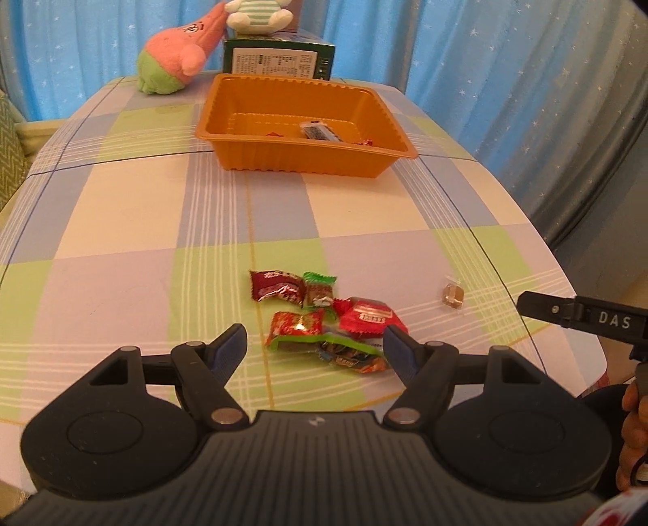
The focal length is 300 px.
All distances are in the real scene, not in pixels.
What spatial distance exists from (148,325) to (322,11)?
2.593 feet

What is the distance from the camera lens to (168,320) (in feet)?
0.74

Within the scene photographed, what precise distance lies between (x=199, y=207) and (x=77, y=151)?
0.875ft

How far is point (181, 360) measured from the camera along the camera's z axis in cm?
8.3

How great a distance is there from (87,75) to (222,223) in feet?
3.46

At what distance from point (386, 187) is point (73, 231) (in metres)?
0.40

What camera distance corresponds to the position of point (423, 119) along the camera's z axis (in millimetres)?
614

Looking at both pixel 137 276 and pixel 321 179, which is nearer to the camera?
pixel 137 276

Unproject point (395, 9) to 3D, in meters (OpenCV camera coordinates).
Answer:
(0.216, -0.676, 0.606)

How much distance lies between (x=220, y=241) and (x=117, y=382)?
0.735ft

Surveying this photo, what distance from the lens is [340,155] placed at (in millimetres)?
354

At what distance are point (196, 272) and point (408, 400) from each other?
0.774 ft

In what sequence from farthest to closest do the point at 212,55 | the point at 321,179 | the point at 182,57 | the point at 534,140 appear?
the point at 534,140 → the point at 212,55 → the point at 182,57 → the point at 321,179

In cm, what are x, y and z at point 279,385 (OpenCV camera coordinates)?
(-2.7, 9.7, 21.1)

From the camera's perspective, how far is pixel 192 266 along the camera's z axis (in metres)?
0.26

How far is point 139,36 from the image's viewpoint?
616 mm

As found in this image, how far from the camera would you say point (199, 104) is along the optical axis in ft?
1.56

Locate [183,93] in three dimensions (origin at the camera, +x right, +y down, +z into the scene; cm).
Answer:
(-26.7, -32.7, 50.3)

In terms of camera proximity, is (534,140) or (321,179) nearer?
(321,179)

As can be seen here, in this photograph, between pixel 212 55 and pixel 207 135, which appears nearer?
pixel 207 135

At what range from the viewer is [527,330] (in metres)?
0.28

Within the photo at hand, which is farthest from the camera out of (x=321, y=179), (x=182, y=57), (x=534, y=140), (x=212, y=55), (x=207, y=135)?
(x=534, y=140)

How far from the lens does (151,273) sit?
24.9cm
